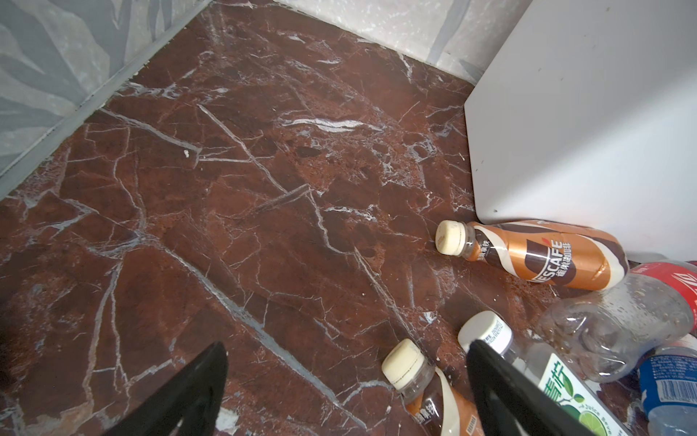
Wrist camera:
Query: lateral delta fingertips to the brown bottle at 446,415
Measure in centimetres. Answer in a sentence.
Result: Measured left/right from the fingertips, the brown bottle at 446,415 sits 6.8 cm to the right.
Query: Guess how far the brown bottle at 446,415 is from the lens. Measure in centimetres. Answer in a sentence.
Result: The distance from the camera to the brown bottle at 446,415 is 16.5 cm.
Query: Point the gripper at the brown bottle at 446,415: going by the camera picture, up or down? Answer in a sentence.
Result: Aiming the end effector at the brown bottle at 446,415 requires, in the camera image, a move down.
